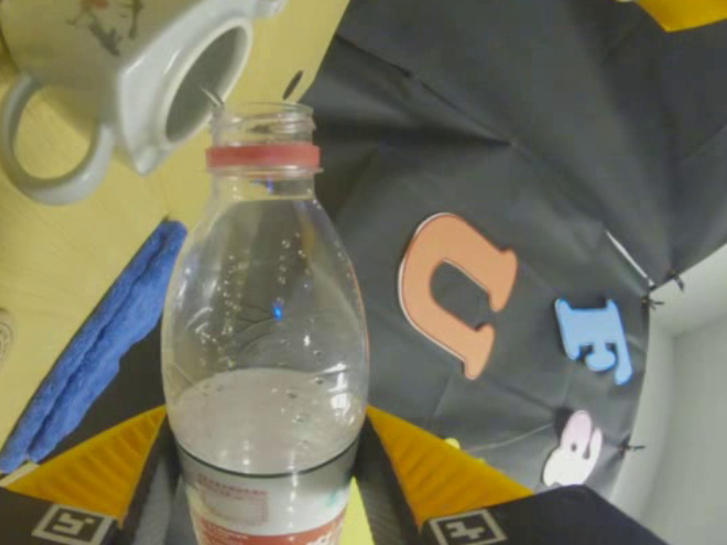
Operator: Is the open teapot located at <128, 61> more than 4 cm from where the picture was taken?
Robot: yes
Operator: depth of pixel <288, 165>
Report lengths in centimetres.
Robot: roughly 10.8 cm
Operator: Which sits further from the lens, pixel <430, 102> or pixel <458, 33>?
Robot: pixel <430, 102>
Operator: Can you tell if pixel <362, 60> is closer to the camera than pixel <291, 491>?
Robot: no
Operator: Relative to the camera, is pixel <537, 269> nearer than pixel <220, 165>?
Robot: no
